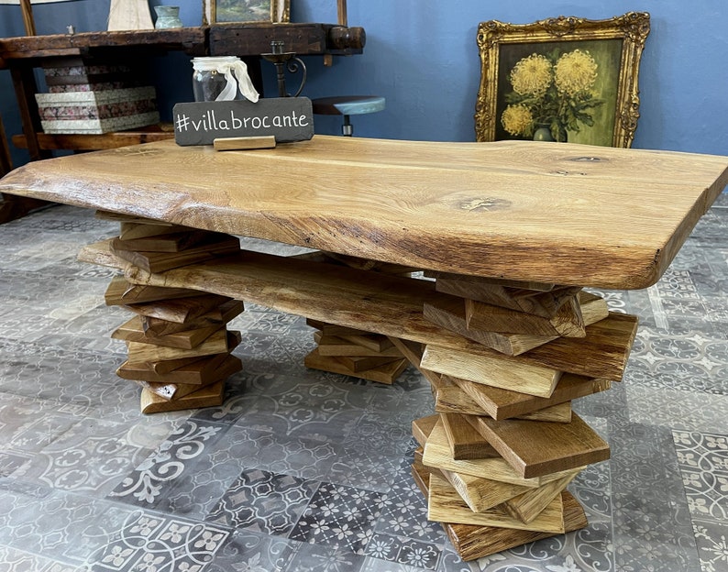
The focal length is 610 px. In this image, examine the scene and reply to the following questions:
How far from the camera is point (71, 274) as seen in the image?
9.33ft

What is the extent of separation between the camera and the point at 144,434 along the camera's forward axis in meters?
1.61

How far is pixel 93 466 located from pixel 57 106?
2791 mm

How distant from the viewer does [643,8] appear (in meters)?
3.25

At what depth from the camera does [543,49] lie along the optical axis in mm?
3463

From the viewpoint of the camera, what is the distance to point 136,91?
147 inches

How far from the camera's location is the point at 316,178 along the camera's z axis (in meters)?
1.27

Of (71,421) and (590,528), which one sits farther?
(71,421)

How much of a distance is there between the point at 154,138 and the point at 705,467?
10.1 ft

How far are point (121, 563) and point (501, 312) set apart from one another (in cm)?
88

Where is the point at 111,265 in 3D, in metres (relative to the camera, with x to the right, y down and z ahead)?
(-0.66, -0.05, 1.60)

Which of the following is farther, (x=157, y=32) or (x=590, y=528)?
(x=157, y=32)

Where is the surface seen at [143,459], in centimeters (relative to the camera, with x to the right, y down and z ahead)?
(-54, 43, 150)

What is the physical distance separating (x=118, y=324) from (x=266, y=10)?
7.34ft

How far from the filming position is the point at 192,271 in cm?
152

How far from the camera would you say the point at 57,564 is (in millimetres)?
1197

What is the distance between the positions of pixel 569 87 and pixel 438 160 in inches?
93.4

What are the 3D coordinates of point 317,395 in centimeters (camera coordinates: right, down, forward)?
(-13, 32, 177)

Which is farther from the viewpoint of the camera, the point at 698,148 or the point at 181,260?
the point at 698,148

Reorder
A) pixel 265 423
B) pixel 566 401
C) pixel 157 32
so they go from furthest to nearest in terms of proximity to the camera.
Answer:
pixel 157 32 → pixel 265 423 → pixel 566 401

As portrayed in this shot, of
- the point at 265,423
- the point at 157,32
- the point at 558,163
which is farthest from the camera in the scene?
the point at 157,32

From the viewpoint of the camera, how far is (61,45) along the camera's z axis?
10.9ft

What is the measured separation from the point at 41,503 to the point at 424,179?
1.11m
